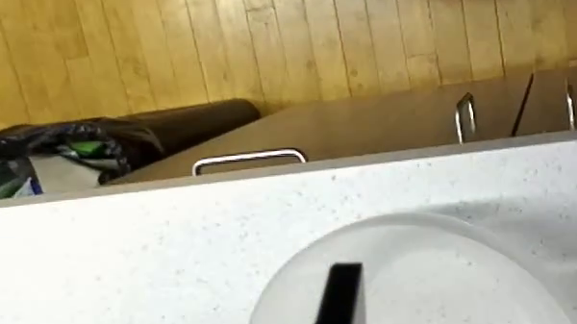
**Is the separation between the spot at pixel (47, 223) and the camera under 130 cm? Answer yes or no.**
Yes

**Which has more distance from the camera: the spot at pixel (557, 317) or the spot at pixel (163, 23)?**
The spot at pixel (163, 23)

**Is the separation between the spot at pixel (336, 211) and the camera under 63 cm? Answer yes or no.**
Yes

**How do the spot at pixel (540, 153) and the spot at pixel (23, 269) compare, which is closer to the camera?**
The spot at pixel (540, 153)

